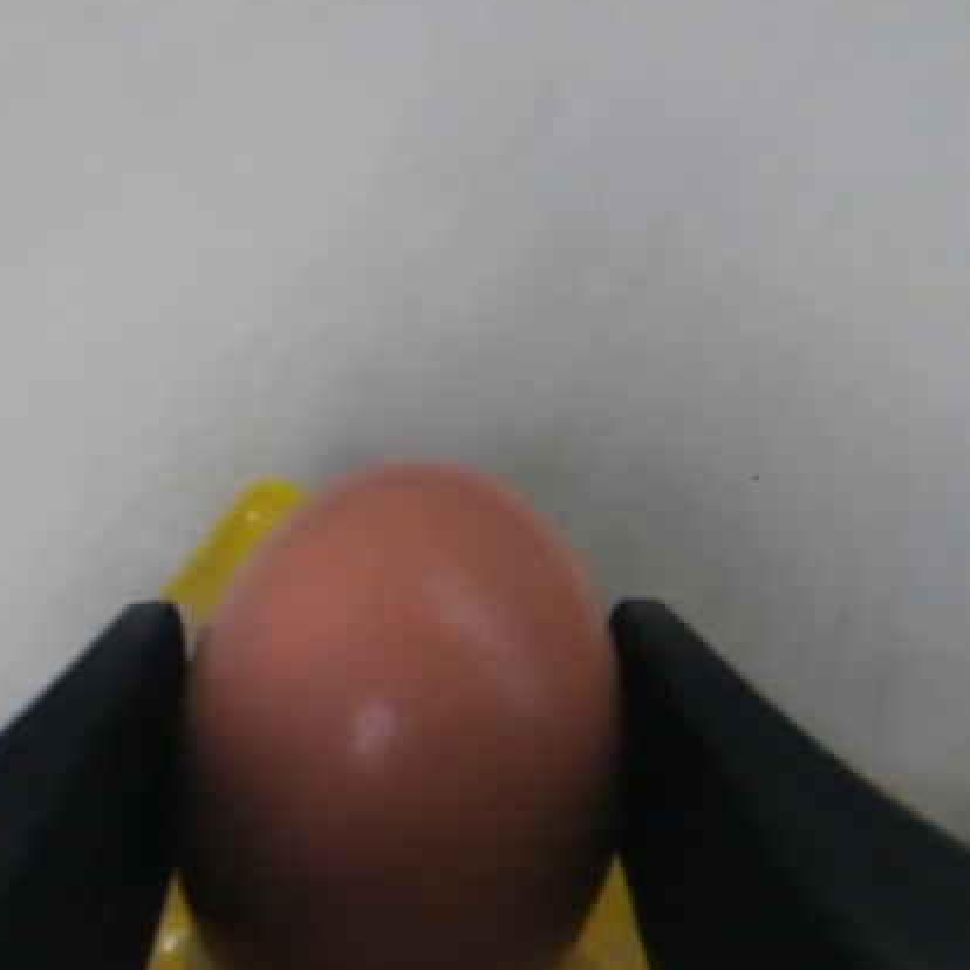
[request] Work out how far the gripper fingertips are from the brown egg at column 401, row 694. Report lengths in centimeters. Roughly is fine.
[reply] 3
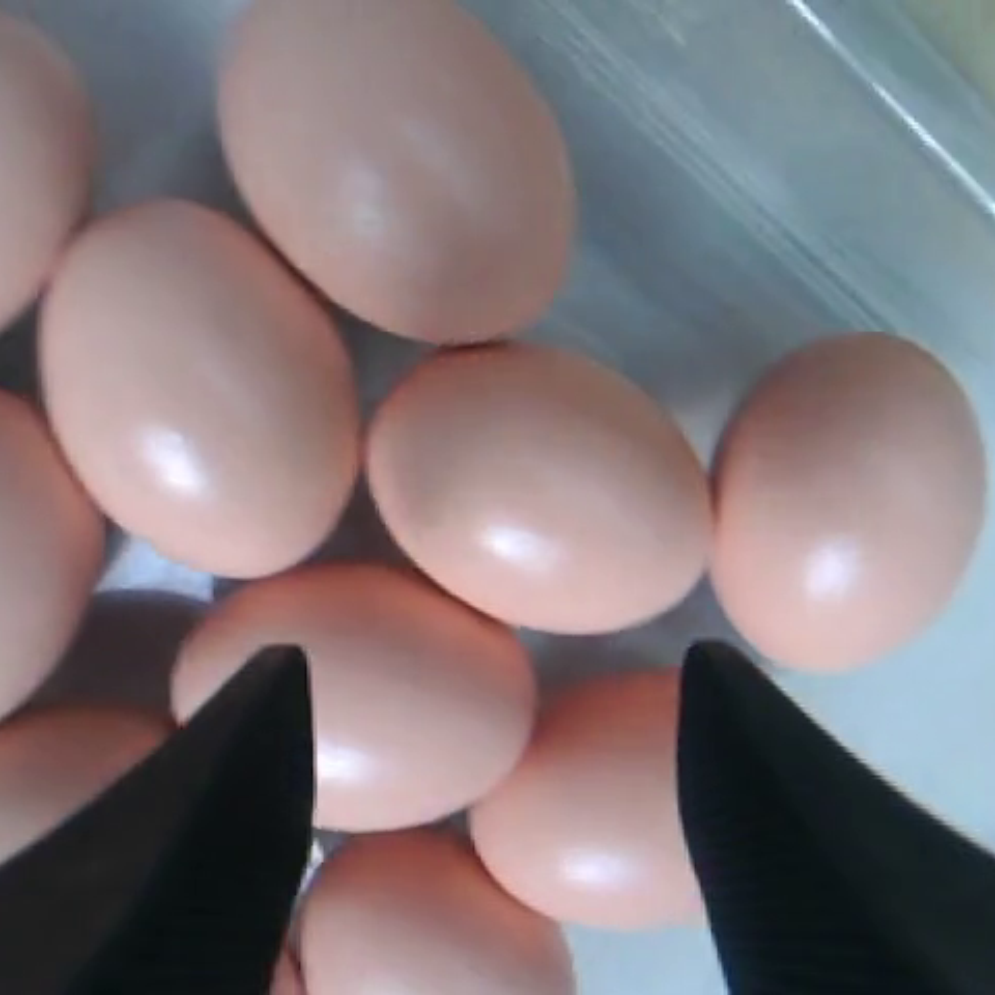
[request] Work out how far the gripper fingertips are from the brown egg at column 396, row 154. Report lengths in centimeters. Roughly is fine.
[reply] 7
